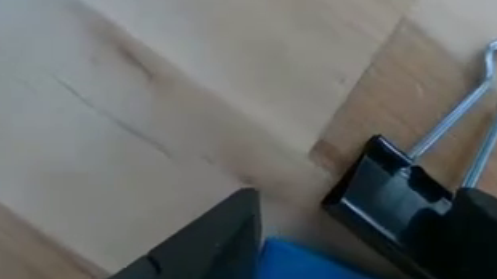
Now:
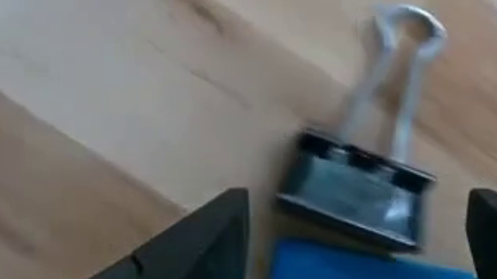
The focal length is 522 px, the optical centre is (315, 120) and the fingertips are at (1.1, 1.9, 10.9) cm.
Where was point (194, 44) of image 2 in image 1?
[121, 92]
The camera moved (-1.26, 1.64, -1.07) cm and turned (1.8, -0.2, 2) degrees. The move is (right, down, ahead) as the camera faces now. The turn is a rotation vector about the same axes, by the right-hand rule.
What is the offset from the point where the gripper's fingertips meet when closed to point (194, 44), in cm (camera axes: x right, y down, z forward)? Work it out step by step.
In image 1: (121, 92)
Lens distortion: small
Corrected for the turn = (121, 92) rotated by (-1.8, 0.2, -2) degrees = (123, 115)
Shift in x = 123 - 194 = -71 px
Pixels from centre = 123 - 315 = -192 px
Depth = (focal length * move right - pixels from centre * move ahead) / shift = (522 * (-1.26) - (-192) * (-1.07)) / (-71) = (-657.72 - 205.44) / (-71) = -863.16 / (-71) = 12.2 cm
Right of the camera = (x - centre x) * depth / focal length = (194 - 315) * 12.2 / 522 = -2.8 cm
Down from the camera = (y - centre y) * depth / focal length = (44 - 120) * 12.2 / 522 = -1.8 cm
Offset = (right, down, depth) - fingertips = (-2.8, -1.8, 12.2) - (1.1, 1.9, 10.9) = (-3.9, -3.7, 1.3) cm
Between the fingers? no
